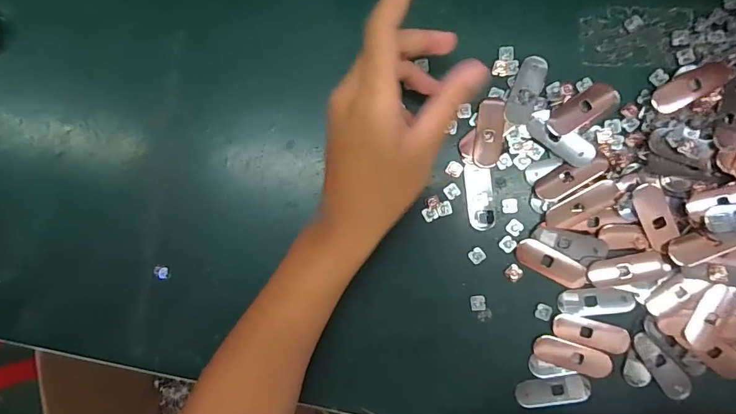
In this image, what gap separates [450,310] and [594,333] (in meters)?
0.098

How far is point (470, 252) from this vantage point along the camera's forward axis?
304 mm

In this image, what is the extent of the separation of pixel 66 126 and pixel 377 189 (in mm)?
281

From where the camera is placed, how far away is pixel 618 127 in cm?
29.6

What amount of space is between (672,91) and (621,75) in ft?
0.108

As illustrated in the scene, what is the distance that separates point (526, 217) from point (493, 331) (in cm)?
8.5

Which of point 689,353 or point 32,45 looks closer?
point 689,353

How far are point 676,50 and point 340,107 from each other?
9.38 inches

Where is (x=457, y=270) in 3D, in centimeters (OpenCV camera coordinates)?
(6.4, 4.5, 30.5)

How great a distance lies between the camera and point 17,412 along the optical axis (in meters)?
1.211

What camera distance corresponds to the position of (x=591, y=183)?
0.294m

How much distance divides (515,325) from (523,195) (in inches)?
3.62

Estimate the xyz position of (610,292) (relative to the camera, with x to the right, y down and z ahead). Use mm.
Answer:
(167, 59, 298)

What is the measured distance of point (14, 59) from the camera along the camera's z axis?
0.344 m

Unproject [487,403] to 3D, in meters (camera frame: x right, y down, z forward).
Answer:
(0.085, 0.140, 0.303)

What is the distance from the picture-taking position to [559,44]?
0.299 m

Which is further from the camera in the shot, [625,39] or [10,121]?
[10,121]

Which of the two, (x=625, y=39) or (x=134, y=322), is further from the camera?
(x=134, y=322)

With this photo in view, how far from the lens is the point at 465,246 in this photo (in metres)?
0.304

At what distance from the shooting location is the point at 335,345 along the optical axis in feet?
1.028

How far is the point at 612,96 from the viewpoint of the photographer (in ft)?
0.959
